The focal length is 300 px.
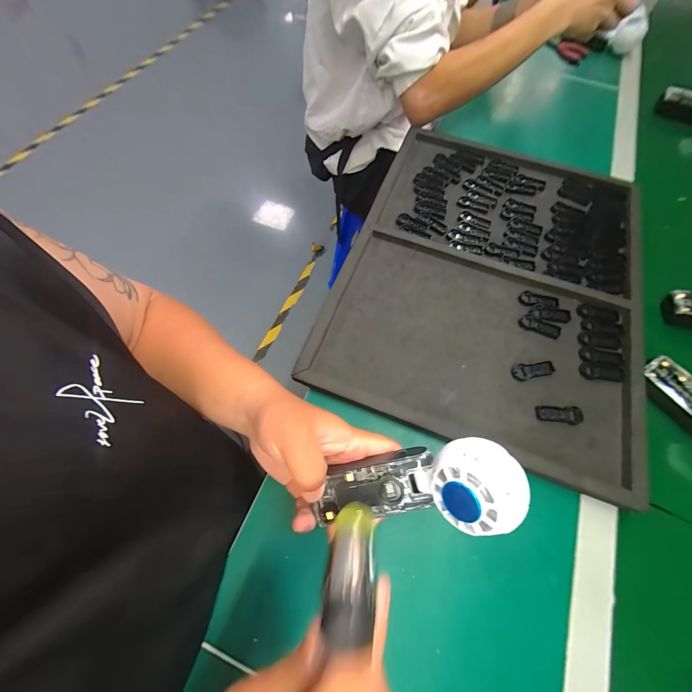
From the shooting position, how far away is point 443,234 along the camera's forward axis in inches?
19.28

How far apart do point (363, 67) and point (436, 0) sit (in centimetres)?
16.1

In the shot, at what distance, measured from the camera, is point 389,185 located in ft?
1.726

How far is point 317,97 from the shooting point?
69.4 centimetres

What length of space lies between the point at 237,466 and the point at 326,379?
0.505ft

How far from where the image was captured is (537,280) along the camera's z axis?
45.2 cm

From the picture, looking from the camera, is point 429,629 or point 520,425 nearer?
point 429,629

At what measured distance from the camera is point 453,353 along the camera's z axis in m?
0.405

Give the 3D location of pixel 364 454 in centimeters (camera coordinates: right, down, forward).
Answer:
(1.7, 9.7, 26.6)

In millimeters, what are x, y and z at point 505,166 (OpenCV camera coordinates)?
(295, -332, 550)

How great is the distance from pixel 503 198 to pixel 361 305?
338mm

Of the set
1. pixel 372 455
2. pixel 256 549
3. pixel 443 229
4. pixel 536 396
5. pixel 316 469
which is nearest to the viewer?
pixel 316 469

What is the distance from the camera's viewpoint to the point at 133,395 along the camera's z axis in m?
0.242

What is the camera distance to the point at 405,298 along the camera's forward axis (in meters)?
0.440

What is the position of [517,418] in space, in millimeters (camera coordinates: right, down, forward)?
(217, 91, 375)

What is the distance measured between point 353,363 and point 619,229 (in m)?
0.511

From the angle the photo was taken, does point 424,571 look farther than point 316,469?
Yes

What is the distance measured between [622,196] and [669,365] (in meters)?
0.323

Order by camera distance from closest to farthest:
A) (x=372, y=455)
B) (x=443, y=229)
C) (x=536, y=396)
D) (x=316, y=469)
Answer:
(x=316, y=469), (x=372, y=455), (x=536, y=396), (x=443, y=229)

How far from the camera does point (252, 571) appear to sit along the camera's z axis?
330 millimetres

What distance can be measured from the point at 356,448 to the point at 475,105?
2.283 feet

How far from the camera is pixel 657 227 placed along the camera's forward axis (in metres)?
0.545

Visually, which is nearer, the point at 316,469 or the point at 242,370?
the point at 316,469
